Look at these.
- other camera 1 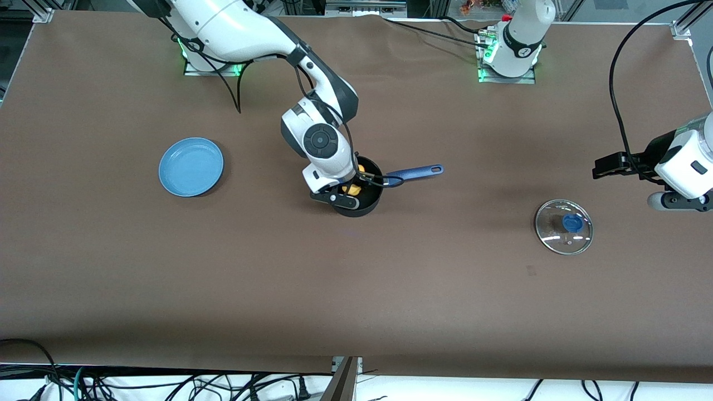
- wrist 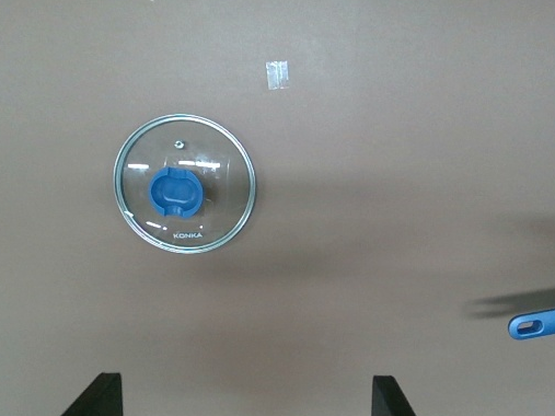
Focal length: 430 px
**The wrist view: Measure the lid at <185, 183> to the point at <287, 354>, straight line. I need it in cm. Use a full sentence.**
The point at <287, 354> lies at a distance from the lid at <185, 183> of about 27.5 cm.

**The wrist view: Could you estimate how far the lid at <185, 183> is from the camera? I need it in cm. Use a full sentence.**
Along the camera's viewing axis, the lid at <185, 183> is 46.9 cm out.

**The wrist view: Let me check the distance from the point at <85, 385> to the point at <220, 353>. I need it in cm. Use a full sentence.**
The vector from the point at <85, 385> to the point at <220, 353> has a length of 19.8 cm.

